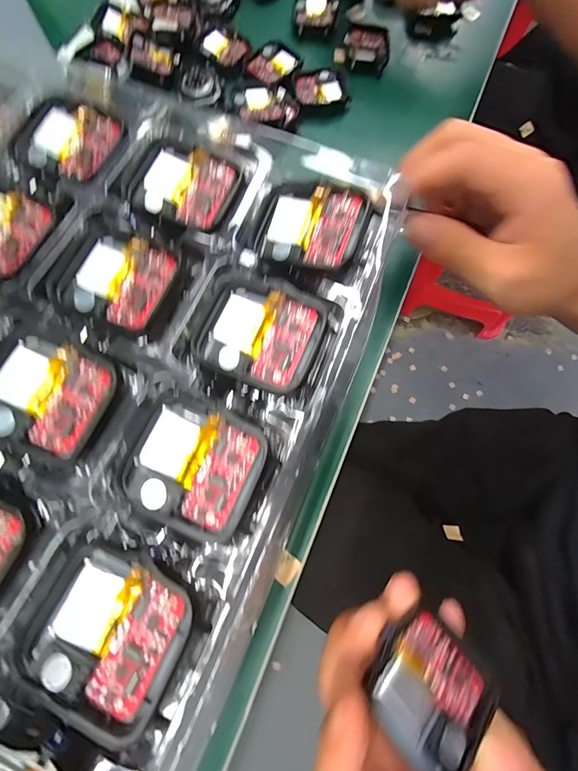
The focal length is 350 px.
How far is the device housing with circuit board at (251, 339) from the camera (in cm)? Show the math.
Edges: (200, 311), (316, 355)
Physical span ≈ 4.5 cm
Span in the image = √((316 − 200)² + (355 − 311)²) = 124 px
Distance = focal length × physical span ÷ span in the image = 350 × 4.5 ÷ 124 = 12.7 cm
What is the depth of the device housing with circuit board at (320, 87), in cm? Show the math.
Edges: (292, 89), (346, 89)
Physical span ≈ 4.3 cm
Span in the image = 346 − 292 = 54 px
Distance = focal length × physical span ÷ span in the image = 350 × 4.3 ÷ 54 = 27.9 cm
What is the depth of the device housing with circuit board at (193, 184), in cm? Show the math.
Edges: (147, 168), (230, 207)
Physical span ≈ 3.8 cm
Span in the image = √((230 − 147)² + (207 − 168)²) = 92 px
Distance = focal length × physical span ÷ span in the image = 350 × 3.8 ÷ 92 = 14.5 cm
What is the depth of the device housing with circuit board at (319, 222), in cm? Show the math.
Edges: (258, 227), (364, 227)
Physical span ≈ 4.1 cm
Span in the image = 364 − 258 = 106 px
Distance = focal length × physical span ÷ span in the image = 350 × 4.1 ÷ 106 = 13.5 cm
